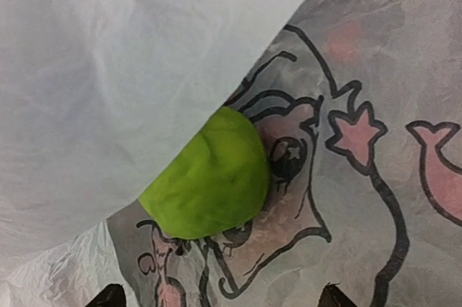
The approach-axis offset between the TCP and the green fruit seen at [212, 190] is 61mm.
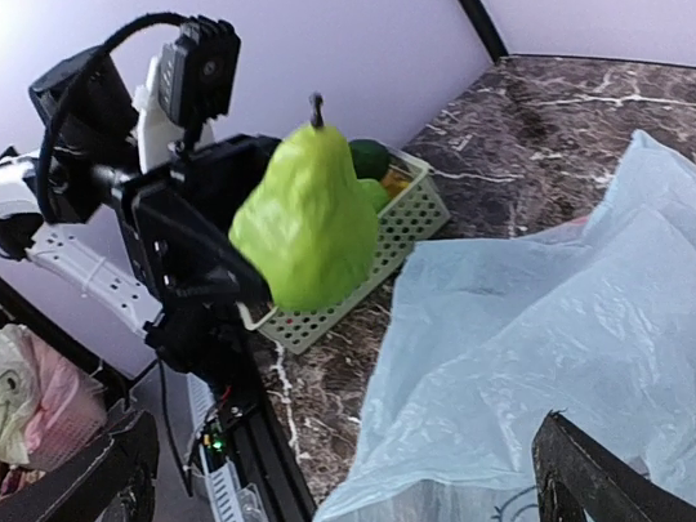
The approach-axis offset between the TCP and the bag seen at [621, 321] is 81mm.
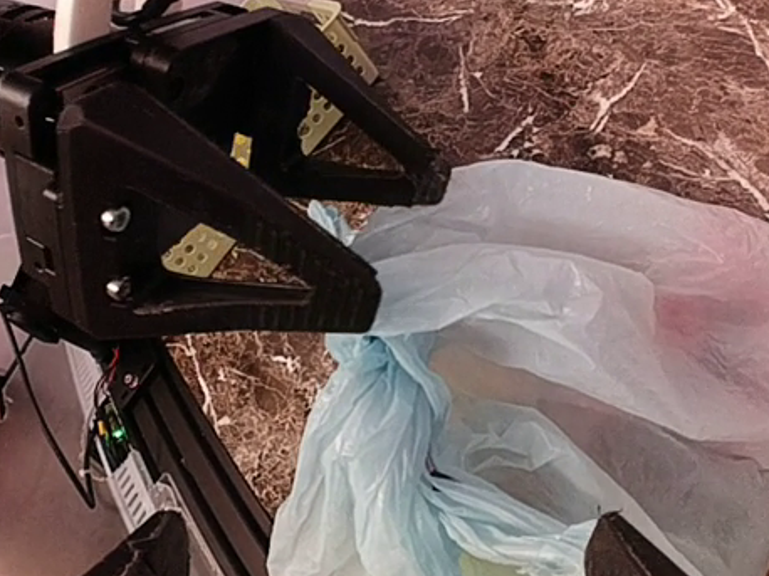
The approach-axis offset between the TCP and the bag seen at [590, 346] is 66mm.
